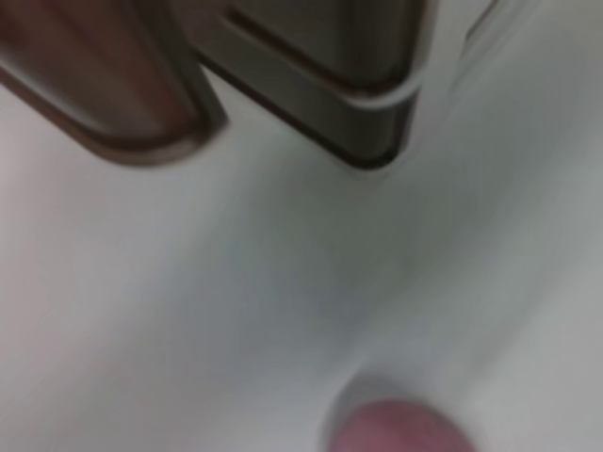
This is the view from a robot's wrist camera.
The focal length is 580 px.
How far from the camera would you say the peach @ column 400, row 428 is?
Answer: ~28.4 centimeters.
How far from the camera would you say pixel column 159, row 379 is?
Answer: ~30.1 centimeters.
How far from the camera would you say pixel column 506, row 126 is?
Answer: ~30.1 centimeters.
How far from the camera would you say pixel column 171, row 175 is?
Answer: ~30.9 centimeters.
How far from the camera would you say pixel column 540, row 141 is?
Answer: ~29.9 centimeters.
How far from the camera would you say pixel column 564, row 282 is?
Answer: ~29.2 centimeters.
